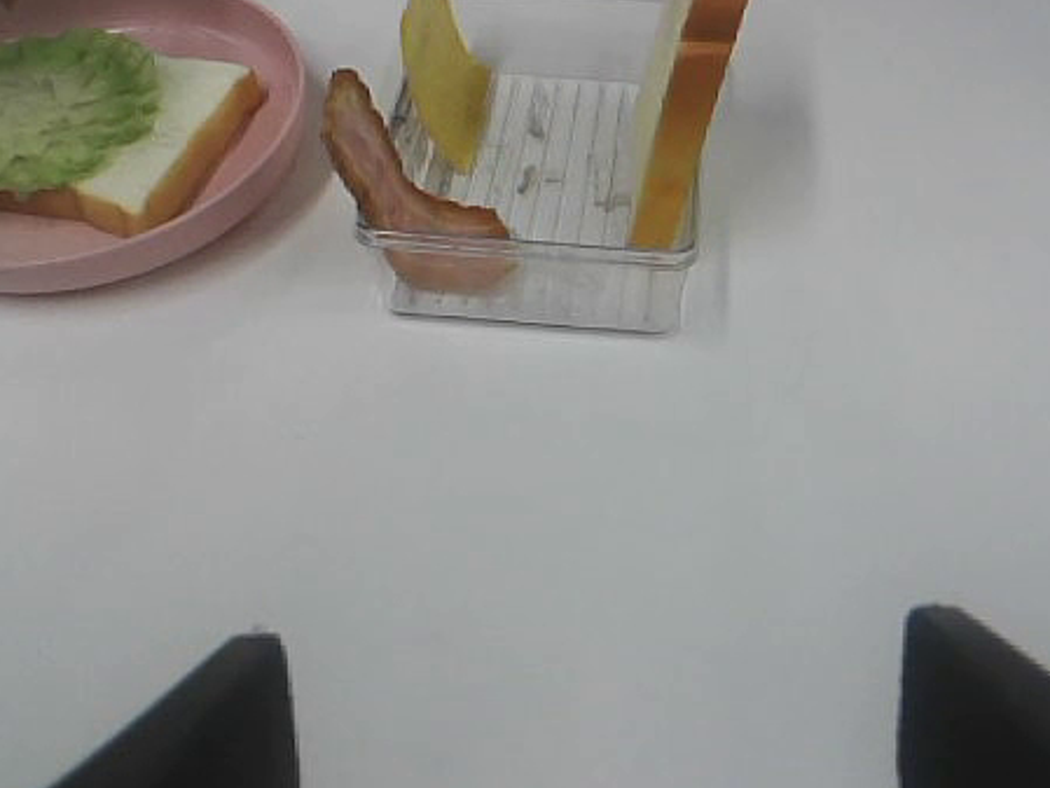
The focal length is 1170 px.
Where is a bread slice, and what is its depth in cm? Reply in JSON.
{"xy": [150, 181], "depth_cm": 49.4}
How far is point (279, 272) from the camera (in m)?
0.495
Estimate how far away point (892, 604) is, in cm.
39.3
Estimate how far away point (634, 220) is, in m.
0.480
